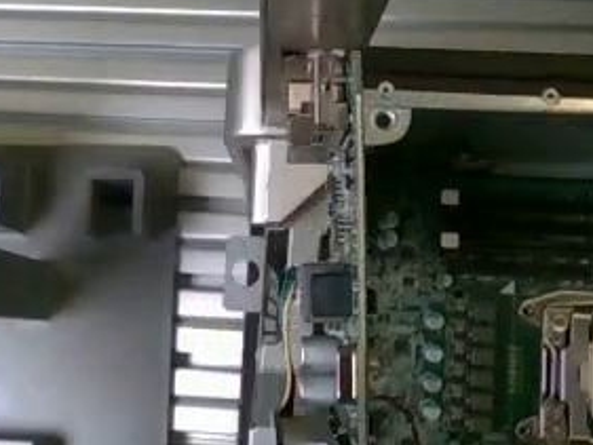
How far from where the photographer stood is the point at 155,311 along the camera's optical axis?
1.362 ft

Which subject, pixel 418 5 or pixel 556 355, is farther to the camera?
pixel 418 5

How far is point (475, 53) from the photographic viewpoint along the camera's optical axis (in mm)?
262

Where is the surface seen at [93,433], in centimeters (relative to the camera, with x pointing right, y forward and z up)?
(-10.2, 40.9, -10.6)

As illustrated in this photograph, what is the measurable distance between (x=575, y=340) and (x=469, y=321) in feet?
0.157

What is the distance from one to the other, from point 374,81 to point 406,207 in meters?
0.152

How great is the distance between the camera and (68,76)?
44.0cm

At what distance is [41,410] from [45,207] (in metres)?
0.104

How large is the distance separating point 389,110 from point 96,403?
234 millimetres

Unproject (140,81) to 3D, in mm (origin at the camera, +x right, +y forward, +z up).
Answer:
(-83, 439, 75)

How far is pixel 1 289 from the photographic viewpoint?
33.8 centimetres

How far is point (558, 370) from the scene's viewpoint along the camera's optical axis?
0.390 m

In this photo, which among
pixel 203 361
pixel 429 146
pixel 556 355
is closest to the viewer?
pixel 429 146

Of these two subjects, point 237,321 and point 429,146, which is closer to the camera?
point 429,146

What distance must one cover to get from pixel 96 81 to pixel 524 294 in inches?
9.61

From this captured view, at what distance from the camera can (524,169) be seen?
40.0 centimetres

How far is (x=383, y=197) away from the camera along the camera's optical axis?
40.7 centimetres

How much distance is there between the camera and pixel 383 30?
1.448 ft

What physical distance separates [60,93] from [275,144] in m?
0.219

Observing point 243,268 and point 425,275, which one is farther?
point 425,275

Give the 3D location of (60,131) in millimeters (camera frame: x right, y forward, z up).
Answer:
(-126, 436, 48)

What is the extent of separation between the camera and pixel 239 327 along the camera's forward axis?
1.379ft

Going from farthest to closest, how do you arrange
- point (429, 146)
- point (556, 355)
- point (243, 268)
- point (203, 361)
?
1. point (203, 361)
2. point (556, 355)
3. point (429, 146)
4. point (243, 268)
